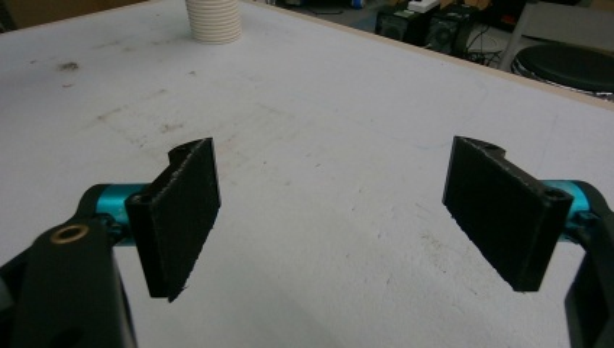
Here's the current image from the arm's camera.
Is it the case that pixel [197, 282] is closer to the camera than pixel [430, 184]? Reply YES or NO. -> YES
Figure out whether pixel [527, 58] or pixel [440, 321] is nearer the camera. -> pixel [440, 321]
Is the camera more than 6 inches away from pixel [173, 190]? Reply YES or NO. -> NO
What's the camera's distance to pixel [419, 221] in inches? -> 8.7
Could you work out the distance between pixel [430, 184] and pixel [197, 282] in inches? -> 7.2
